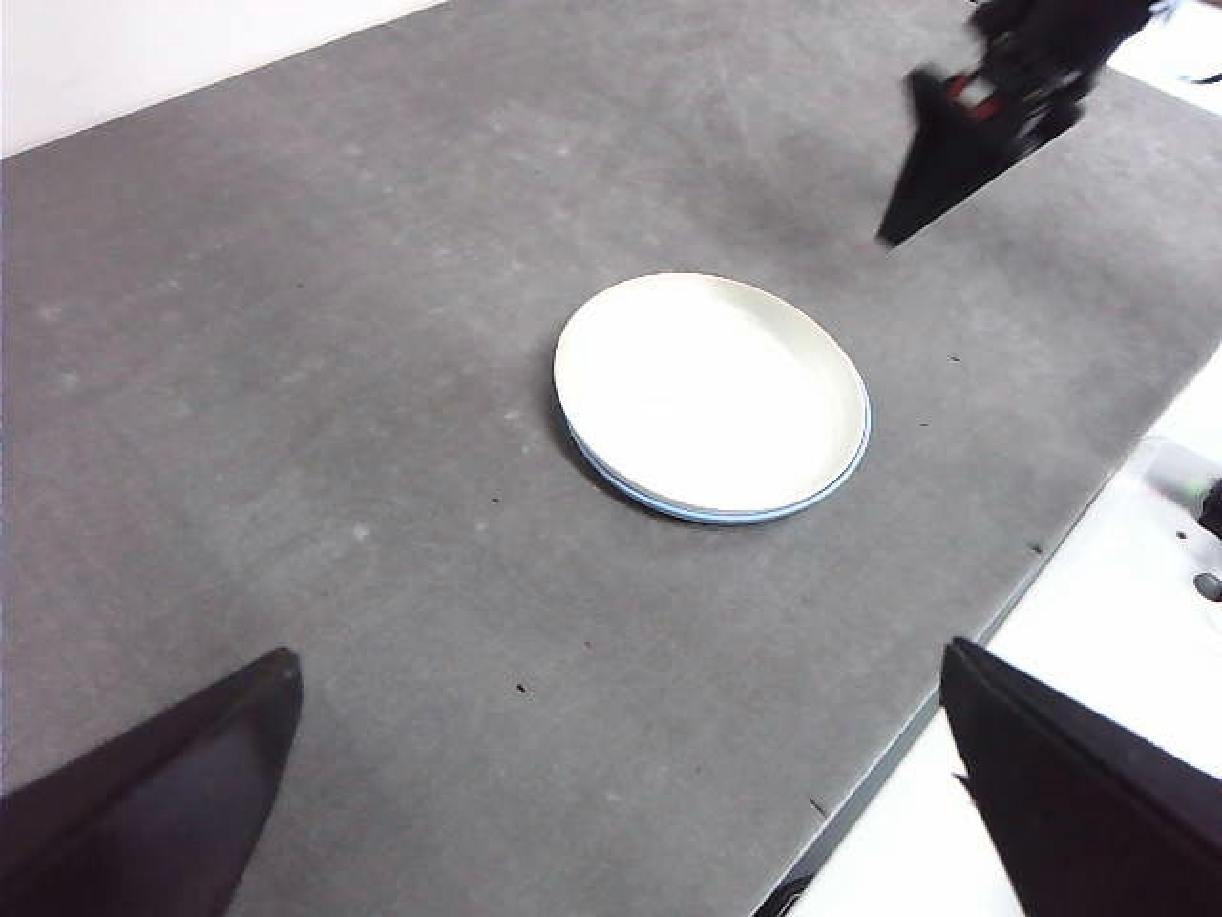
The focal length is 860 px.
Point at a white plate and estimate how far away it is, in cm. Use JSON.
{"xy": [713, 390], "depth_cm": 57.8}
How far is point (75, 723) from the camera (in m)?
0.427
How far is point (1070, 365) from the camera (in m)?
0.631
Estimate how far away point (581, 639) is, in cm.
47.2
